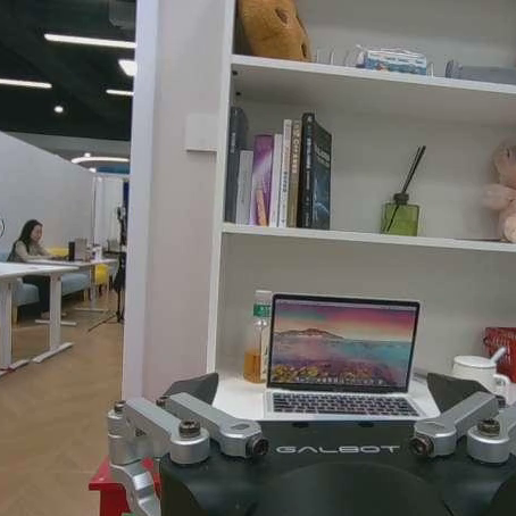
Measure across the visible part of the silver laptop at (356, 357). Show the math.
True span ≈ 28.3 cm
Endpoints: (269, 356), (411, 358)
Span in the image = √((411 − 269)² + (358 − 356)²) = 142 px
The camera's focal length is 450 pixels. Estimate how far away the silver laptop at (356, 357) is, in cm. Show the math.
Distance from the camera = focal length × true span ÷ span in the image = 450 × 28.3 ÷ 142 = 89.7 cm
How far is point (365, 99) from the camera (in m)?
1.032
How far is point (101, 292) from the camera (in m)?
6.643
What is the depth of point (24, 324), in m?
4.539
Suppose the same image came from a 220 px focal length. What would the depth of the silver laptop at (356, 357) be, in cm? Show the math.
Distance from the camera = focal length × true span ÷ span in the image = 220 × 28.3 ÷ 142 = 43.8 cm
